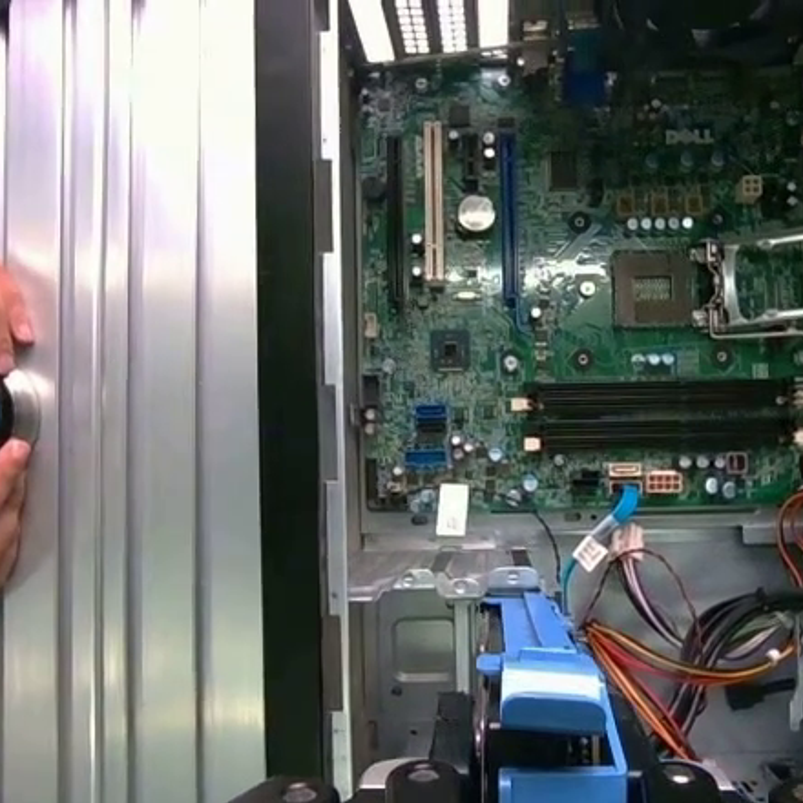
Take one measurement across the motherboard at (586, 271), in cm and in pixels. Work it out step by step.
True span ≈ 22.9 cm
Edge pixels: (586, 79), (586, 508)
Span in pixels = 508 − 79 = 429 px
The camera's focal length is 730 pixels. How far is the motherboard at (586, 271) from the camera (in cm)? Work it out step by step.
Depth = focal length × true span ÷ span in pixels = 730 × 22.9 ÷ 429 = 39.0 cm
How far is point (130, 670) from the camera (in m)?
0.41
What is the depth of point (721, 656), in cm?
35.4
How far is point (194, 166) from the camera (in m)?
0.42
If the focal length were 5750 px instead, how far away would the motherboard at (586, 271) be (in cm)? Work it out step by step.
Depth = focal length × true span ÷ span in pixels = 5750 × 22.9 ÷ 429 = 306.9 cm
